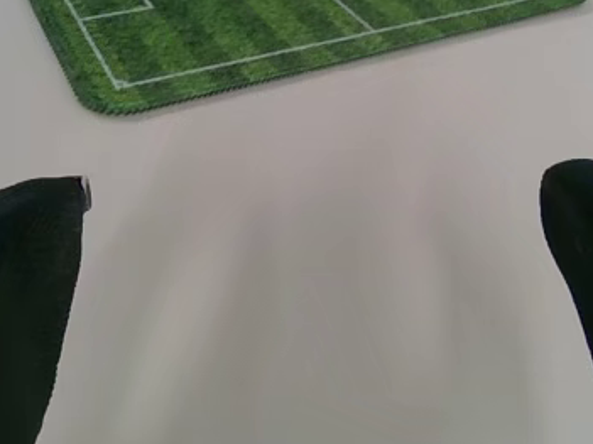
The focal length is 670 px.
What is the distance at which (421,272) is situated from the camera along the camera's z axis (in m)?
0.171

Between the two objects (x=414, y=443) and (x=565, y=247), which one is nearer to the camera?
(x=565, y=247)

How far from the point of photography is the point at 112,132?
0.664 feet

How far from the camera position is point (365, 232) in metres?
0.180

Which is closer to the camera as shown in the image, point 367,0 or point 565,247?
point 565,247

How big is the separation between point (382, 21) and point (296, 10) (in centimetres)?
3.5

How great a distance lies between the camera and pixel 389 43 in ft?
0.819

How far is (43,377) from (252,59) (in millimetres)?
167

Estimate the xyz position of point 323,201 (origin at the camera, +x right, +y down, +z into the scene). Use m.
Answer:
(0.008, -0.006, 0.188)

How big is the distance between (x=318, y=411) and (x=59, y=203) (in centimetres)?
7.7

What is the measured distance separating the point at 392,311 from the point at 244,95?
0.315 ft

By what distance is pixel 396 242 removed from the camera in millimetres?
179

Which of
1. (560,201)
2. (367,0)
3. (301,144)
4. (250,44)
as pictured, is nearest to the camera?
(560,201)

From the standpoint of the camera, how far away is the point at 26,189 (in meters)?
0.085

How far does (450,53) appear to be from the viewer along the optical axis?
0.252 metres

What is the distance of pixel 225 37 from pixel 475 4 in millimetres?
114

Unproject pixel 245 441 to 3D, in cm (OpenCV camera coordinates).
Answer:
(-1.0, 4.3, 13.6)

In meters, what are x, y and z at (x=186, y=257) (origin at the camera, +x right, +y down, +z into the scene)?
(-0.028, 0.009, 0.169)

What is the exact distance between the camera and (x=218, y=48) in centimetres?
23.7

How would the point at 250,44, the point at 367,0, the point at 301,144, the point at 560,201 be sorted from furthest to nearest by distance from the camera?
the point at 367,0 > the point at 250,44 > the point at 301,144 > the point at 560,201

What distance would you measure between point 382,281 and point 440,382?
3.0 cm

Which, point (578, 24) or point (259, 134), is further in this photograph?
point (578, 24)

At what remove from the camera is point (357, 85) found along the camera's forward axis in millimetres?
231
